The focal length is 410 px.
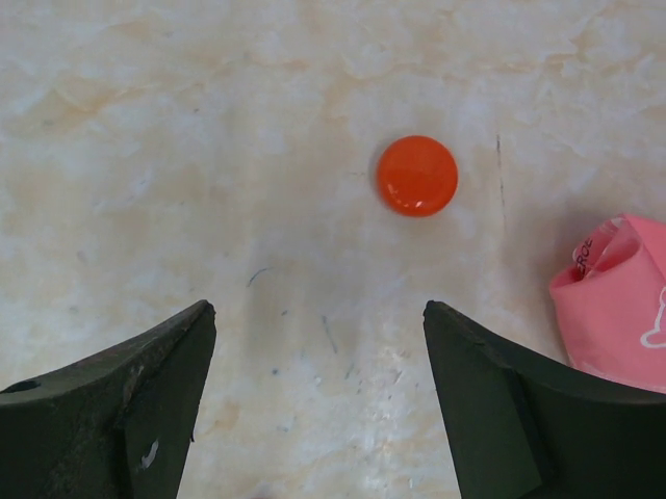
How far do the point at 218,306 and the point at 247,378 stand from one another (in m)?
0.046

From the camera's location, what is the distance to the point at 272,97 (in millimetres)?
253

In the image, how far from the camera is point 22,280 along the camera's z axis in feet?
0.765

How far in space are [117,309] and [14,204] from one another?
0.086 meters

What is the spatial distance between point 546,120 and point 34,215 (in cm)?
32.5

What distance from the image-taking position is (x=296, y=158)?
0.825ft

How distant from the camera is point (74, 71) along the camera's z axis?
0.798 feet

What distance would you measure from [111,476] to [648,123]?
349mm

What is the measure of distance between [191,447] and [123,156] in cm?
17.7

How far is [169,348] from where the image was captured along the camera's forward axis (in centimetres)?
10.4

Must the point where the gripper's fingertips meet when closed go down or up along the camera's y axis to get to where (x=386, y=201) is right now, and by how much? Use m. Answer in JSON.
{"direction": "up", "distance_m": 0.052}

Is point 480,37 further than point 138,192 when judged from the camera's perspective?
Yes

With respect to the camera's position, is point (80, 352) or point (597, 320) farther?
point (80, 352)

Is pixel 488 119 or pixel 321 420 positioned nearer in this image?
pixel 321 420

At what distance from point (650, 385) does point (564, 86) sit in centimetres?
19.1

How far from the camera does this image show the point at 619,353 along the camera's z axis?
20.6cm

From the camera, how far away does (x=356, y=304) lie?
0.249 m

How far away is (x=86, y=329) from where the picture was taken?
0.234 m

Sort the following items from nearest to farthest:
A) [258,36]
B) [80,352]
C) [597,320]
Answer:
[597,320], [80,352], [258,36]

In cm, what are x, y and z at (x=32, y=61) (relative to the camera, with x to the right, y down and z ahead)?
(-18.0, -11.4, 24.1)

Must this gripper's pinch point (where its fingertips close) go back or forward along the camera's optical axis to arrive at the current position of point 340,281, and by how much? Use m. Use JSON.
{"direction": "forward", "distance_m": 0.100}

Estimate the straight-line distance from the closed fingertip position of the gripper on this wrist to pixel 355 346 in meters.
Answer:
0.106

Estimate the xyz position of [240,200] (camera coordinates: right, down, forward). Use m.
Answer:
(-0.056, -0.032, 0.247)

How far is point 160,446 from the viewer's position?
0.099 metres

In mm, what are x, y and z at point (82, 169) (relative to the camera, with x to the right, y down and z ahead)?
(-149, -49, 240)

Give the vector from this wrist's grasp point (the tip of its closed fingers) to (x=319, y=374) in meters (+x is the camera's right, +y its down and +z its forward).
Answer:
(-0.004, 0.053, 0.095)

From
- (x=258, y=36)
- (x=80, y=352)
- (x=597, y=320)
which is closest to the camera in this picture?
(x=597, y=320)
